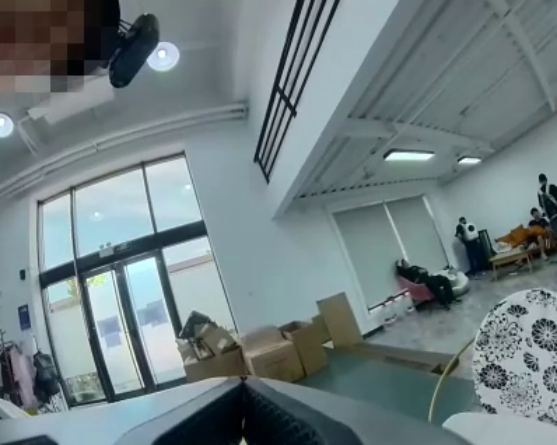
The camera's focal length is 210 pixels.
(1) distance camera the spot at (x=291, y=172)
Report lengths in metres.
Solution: ~2.846 m.
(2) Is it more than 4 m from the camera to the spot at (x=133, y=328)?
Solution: No.
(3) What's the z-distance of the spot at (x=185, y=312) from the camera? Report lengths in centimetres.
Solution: ~303.3 cm.
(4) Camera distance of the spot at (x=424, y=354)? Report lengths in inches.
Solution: ~72.6 in.
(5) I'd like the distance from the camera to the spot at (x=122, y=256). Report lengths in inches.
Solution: ~121.6 in.
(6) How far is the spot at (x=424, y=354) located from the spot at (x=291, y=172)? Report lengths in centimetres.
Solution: ~267.1 cm.
